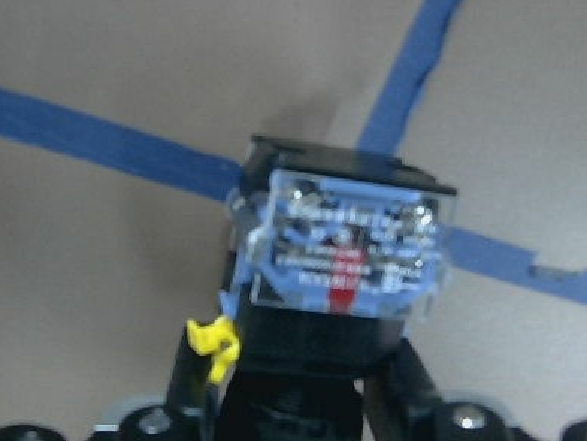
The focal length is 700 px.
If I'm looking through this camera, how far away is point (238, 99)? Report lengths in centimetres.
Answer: Approximately 15.6 cm
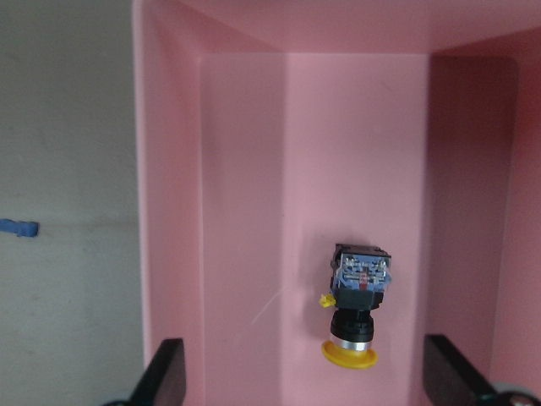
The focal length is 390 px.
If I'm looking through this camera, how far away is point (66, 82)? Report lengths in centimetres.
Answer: Approximately 26.6 cm
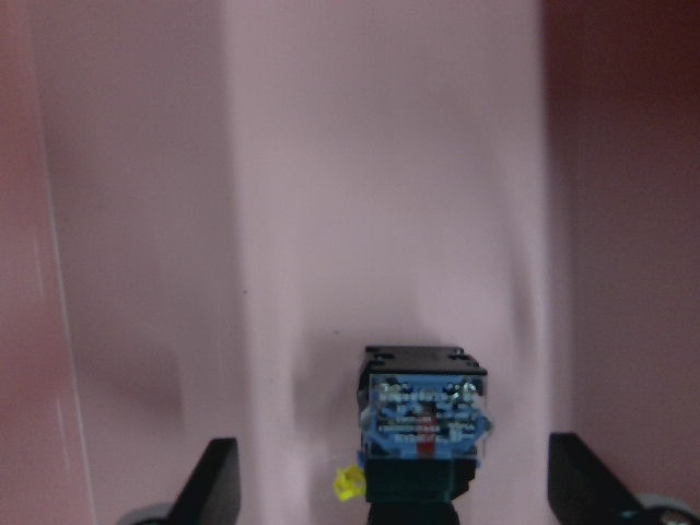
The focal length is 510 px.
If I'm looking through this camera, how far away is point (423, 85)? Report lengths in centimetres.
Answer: Approximately 15.5 cm
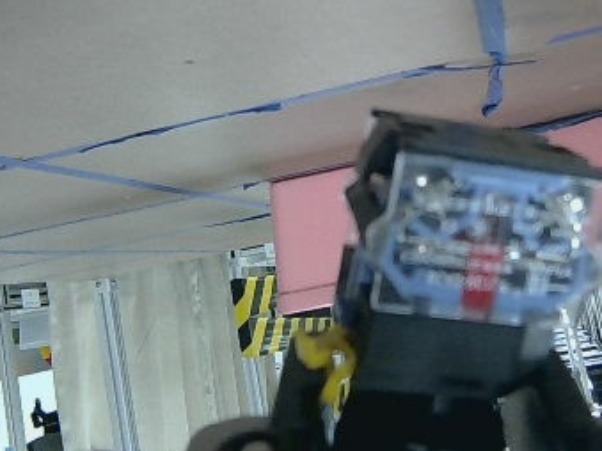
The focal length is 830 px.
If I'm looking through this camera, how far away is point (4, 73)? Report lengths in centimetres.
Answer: Approximately 28.4 cm
